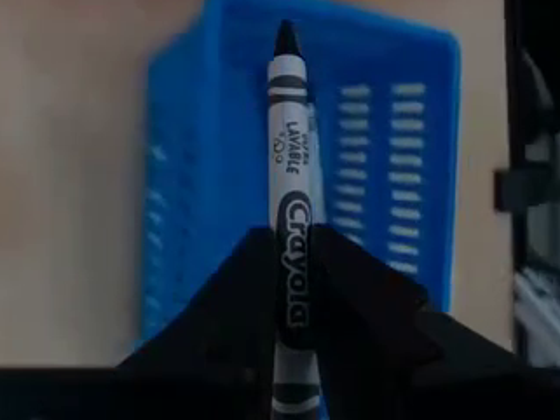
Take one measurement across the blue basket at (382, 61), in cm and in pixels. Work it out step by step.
Real size ≈ 11.4 cm
Edge pixels: (149, 156), (455, 166)
Apparent size = √((455 - 149)² + (166 - 156)²) = 306 px
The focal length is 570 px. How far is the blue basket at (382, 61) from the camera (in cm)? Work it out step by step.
Distance from the camera = focal length · real size / apparent size = 570 · 11.4 / 306 = 21.2 cm
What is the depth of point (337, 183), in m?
0.251
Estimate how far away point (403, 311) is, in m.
0.071
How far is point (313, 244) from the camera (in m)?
0.096
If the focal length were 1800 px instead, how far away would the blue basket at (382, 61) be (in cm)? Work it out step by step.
Distance from the camera = focal length · real size / apparent size = 1800 · 11.4 / 306 = 67.1 cm
